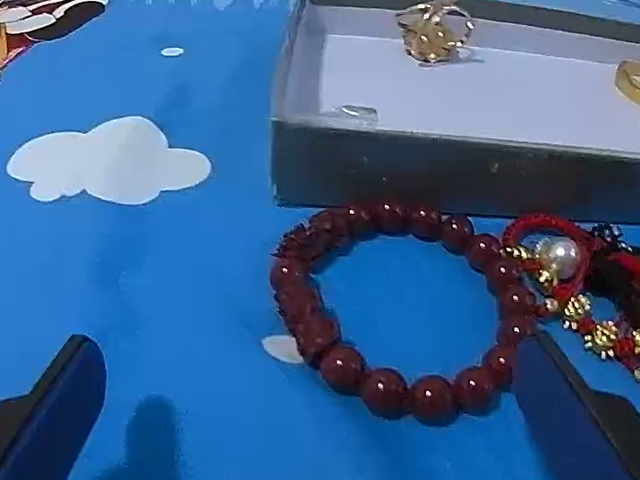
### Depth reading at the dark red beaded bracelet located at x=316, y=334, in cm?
14 cm.

